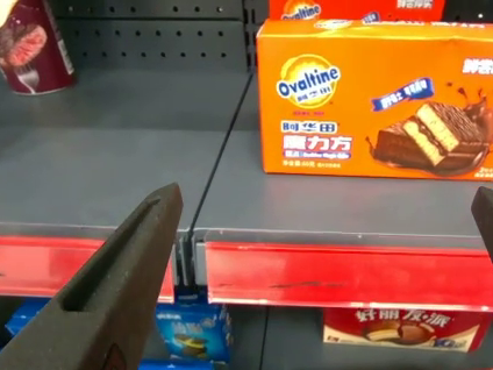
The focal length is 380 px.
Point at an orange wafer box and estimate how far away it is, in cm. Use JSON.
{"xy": [399, 99], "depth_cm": 25.8}
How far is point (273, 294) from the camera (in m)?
0.25
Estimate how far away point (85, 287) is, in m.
0.08
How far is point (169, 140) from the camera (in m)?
0.34
